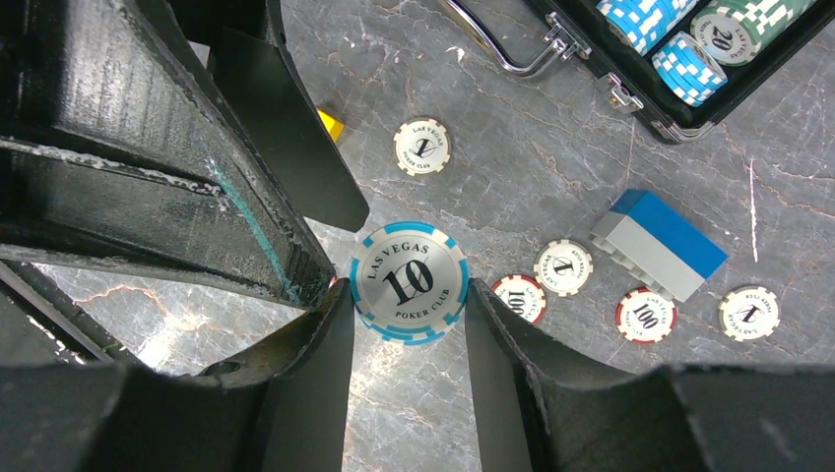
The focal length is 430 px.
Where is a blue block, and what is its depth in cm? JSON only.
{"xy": [639, 204], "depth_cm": 25.4}
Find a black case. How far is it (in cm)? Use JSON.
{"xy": [581, 38], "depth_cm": 24.0}
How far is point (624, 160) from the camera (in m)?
0.281
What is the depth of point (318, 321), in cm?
10.1
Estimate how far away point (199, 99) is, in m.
0.088
